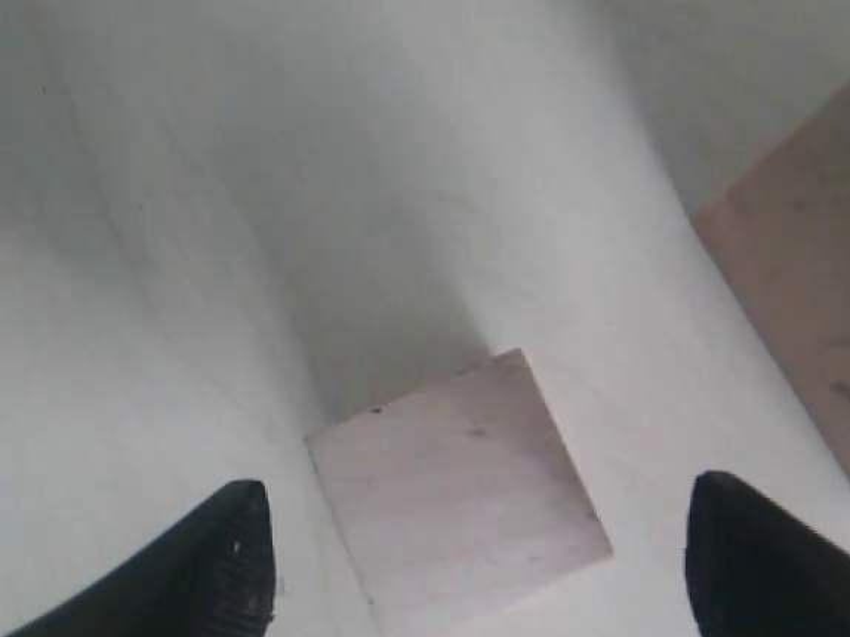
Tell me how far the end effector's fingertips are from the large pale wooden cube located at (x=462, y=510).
0.5 cm
